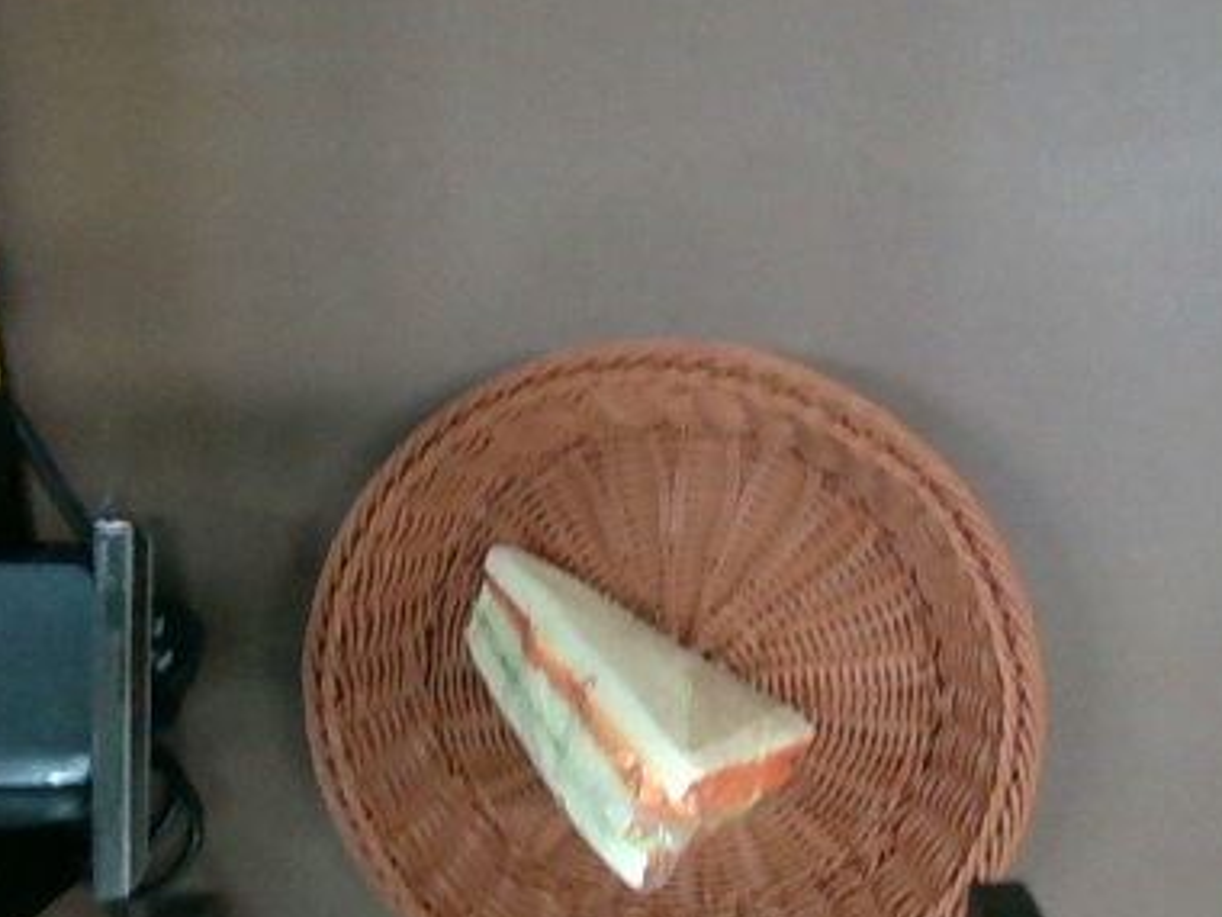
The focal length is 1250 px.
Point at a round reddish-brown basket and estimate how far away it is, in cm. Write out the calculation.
Location: (850, 542)
Opposite edges: (303, 696), (1040, 696)
Size in the image = 1040 - 303 = 737 px
Real size: about 29.0 cm
Depth = focal length * real size / size in the image = 1250 * 29.0 / 737 = 49.2 cm
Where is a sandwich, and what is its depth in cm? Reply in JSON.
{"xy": [635, 719], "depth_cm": 43.2}
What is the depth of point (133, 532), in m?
0.468
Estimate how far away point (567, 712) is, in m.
0.454
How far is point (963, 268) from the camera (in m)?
0.502
